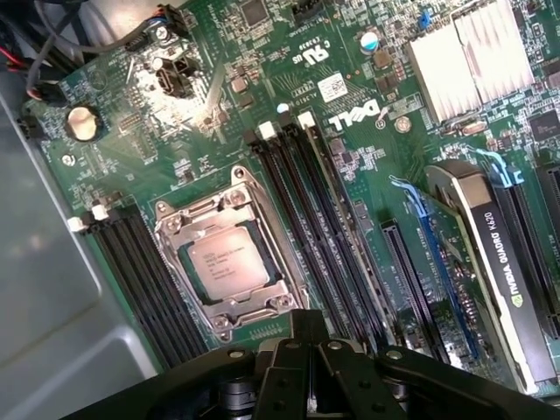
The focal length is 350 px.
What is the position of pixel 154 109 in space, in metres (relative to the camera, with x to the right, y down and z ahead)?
(-0.075, -0.063, 0.206)

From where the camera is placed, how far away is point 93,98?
0.21 meters

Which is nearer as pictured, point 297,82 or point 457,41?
point 457,41

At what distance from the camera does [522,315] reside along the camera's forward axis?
122 mm

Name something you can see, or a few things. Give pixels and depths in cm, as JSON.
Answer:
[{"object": "metal-framed socket", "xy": [229, 253], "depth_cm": 20.8}]

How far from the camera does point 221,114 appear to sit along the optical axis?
0.20 metres

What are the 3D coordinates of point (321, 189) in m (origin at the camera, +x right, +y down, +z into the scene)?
(0.023, -0.014, 0.193)

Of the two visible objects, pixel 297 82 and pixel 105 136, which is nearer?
pixel 297 82

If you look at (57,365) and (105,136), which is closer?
(57,365)

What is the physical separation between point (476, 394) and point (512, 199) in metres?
0.12

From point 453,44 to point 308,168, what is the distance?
9.2 cm

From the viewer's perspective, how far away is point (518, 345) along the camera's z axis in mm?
123

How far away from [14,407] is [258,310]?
129 millimetres

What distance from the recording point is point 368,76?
18.0 cm

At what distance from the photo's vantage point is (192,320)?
0.766 ft

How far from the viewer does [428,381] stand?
0.287ft

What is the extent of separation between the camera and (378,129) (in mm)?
185

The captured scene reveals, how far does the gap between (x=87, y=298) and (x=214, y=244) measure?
0.310 ft
